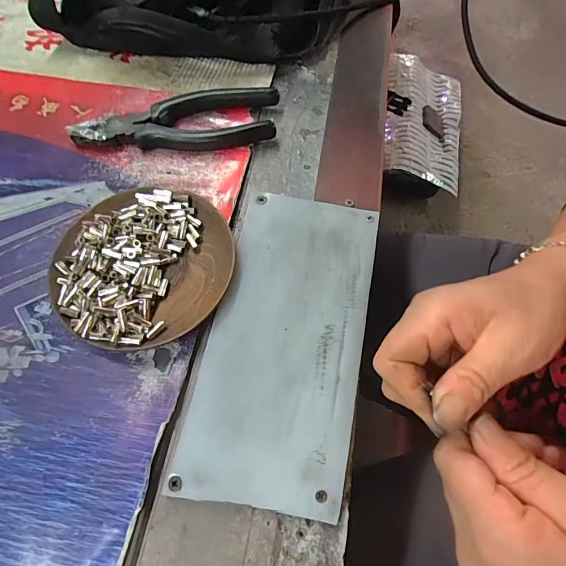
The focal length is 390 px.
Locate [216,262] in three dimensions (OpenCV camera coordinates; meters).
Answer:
(-0.044, -0.014, 0.260)

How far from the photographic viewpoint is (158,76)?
35.0 centimetres

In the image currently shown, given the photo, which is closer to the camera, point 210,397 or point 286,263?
point 210,397

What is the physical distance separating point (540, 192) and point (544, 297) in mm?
1114

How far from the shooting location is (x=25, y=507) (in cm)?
20.8

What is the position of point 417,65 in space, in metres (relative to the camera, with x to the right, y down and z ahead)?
(0.391, -0.631, 1.124)

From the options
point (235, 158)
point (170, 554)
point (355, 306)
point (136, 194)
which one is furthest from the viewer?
point (235, 158)

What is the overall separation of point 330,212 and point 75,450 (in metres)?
0.218

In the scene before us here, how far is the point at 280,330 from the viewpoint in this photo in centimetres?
24.3

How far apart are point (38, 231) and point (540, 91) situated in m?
1.567

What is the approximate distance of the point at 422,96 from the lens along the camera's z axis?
109.7 centimetres

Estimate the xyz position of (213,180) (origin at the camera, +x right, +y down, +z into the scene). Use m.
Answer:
(-0.054, -0.080, 0.302)

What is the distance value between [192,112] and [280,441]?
268 millimetres

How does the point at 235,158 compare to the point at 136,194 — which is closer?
the point at 136,194

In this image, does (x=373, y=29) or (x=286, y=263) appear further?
(x=373, y=29)

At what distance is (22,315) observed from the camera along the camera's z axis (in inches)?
9.98

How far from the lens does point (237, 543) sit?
203mm

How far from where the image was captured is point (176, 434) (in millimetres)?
226

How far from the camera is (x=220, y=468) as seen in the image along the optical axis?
0.689 ft

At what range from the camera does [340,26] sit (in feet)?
1.239

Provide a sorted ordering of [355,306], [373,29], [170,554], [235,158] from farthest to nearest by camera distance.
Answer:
[373,29]
[235,158]
[355,306]
[170,554]

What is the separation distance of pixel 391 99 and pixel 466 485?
0.470m

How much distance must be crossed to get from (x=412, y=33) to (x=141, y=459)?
1594mm
